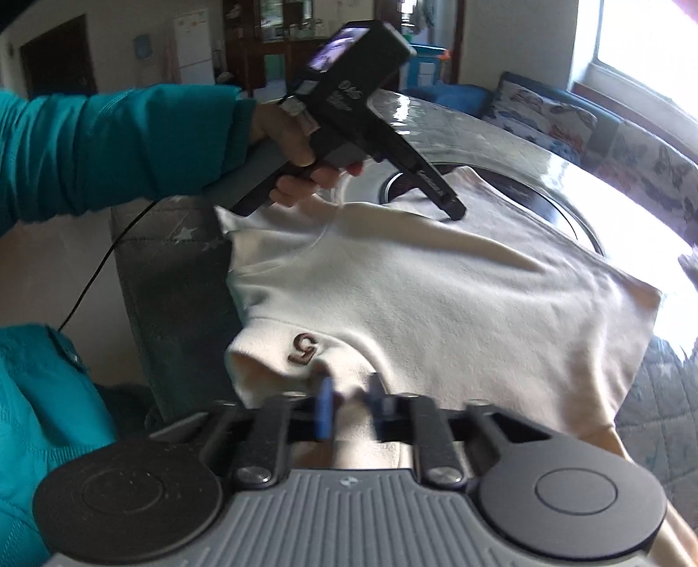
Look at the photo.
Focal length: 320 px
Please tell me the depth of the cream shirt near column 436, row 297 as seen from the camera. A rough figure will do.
227 millimeters.

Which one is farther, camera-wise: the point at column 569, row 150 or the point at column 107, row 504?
The point at column 569, row 150.

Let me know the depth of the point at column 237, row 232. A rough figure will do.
257 millimeters.

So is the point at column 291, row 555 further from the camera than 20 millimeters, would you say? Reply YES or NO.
YES.

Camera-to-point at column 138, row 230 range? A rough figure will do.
298 millimeters.

